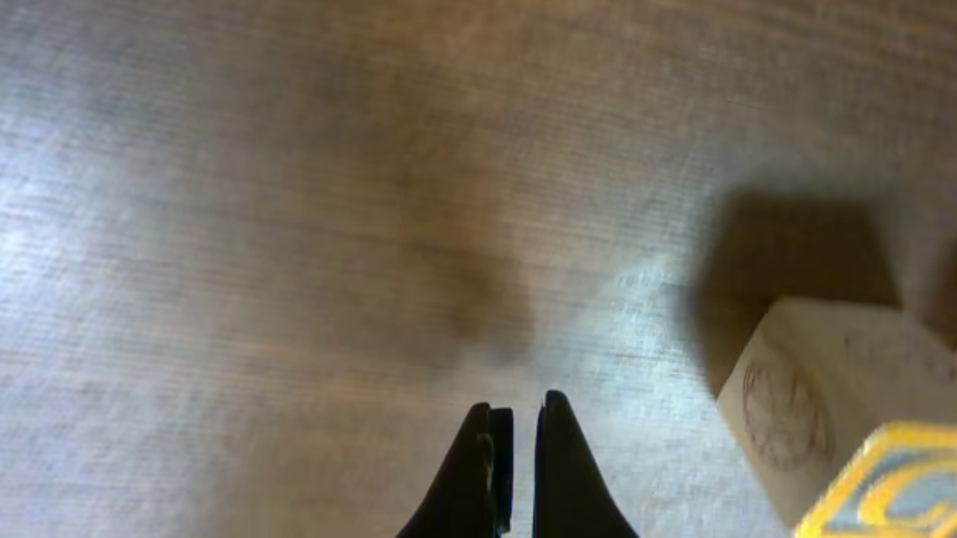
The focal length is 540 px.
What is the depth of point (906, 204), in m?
0.09
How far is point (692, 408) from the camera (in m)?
0.12
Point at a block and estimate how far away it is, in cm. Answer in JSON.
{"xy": [884, 444], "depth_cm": 7.7}
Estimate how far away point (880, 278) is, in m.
0.10
